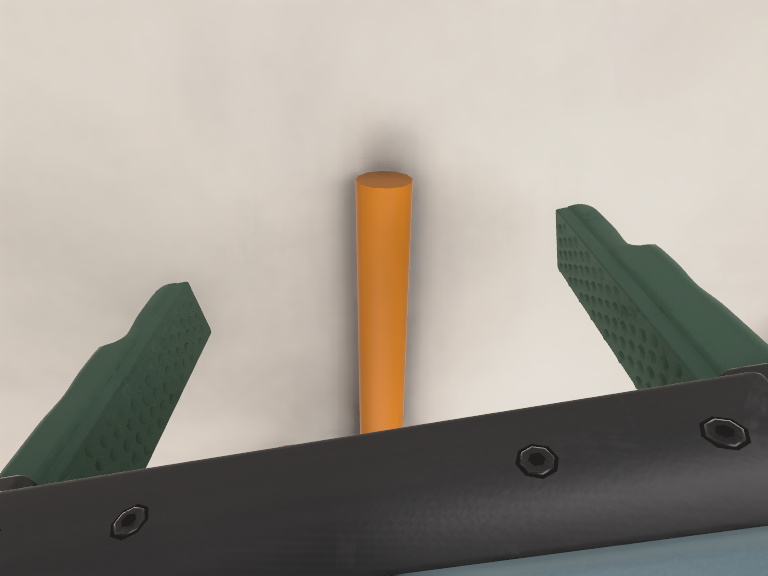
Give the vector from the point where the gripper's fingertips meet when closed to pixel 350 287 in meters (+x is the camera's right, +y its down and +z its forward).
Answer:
(-0.010, 0.004, 0.053)

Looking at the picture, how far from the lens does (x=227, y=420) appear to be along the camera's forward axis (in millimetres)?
244

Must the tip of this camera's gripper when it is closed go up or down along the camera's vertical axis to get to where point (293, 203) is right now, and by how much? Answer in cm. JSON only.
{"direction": "up", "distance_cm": 2.7}

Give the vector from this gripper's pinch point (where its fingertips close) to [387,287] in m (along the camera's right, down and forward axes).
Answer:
(0.005, 0.004, 0.030)

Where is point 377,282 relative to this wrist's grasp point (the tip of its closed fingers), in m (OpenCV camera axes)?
(0.001, 0.002, 0.029)

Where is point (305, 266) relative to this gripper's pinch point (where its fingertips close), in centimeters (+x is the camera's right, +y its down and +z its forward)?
(-2.8, -0.4, 4.8)

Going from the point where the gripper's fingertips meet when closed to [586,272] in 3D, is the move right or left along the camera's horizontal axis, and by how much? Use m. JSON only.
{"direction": "right", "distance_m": 0.053}

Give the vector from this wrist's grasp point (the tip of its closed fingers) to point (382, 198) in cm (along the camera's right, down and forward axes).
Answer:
(0.3, -2.5, 1.3)

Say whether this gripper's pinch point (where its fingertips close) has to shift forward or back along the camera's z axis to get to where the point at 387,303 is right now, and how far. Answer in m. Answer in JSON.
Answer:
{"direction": "forward", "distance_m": 0.033}

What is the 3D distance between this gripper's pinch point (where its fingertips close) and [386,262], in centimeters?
2.5

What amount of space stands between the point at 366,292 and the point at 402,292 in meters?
0.014

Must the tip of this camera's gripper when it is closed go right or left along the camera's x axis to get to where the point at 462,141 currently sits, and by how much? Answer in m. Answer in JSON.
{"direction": "right", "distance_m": 0.031}

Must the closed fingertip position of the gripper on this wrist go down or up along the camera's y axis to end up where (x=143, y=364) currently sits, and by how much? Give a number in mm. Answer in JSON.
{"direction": "down", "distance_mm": 23}

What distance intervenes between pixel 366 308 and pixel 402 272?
0.020 metres

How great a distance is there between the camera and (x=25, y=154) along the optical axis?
176mm

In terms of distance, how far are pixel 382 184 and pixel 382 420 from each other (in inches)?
4.07

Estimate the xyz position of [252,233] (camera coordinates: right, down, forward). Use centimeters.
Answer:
(-5.1, -2.1, 19.3)

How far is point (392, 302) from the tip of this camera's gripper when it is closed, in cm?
3.6

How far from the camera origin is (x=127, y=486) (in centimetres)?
6.7

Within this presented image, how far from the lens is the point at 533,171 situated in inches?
7.14
